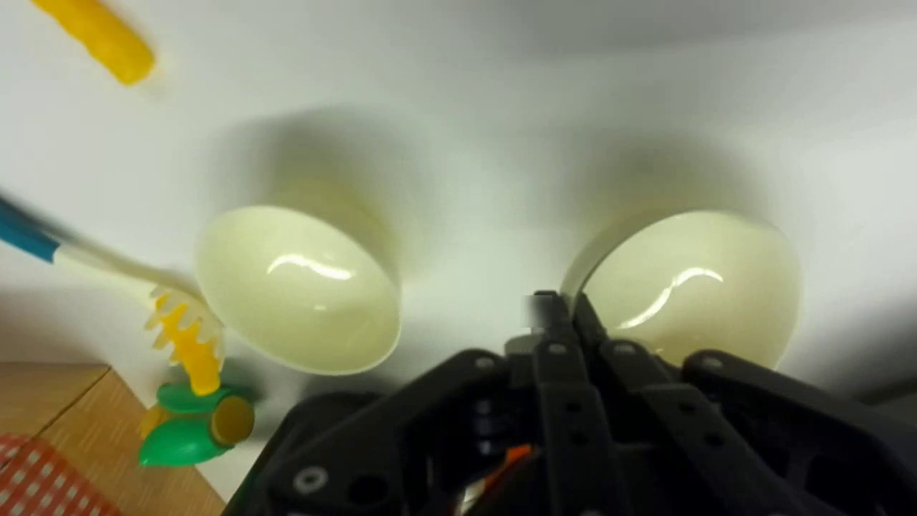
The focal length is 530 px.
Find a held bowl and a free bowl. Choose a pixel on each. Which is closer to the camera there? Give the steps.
Held bowl: at (706, 287), depth ~ 18.7 cm
Free bowl: at (296, 287), depth ~ 24.1 cm
Depths: 18.7 < 24.1
Closer to the camera: held bowl
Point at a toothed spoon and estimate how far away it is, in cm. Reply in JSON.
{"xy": [107, 273], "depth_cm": 26.1}
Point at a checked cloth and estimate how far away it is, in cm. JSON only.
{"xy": [51, 480], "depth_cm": 29.0}
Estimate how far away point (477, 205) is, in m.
0.200
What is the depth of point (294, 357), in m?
0.226
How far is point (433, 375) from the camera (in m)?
0.117
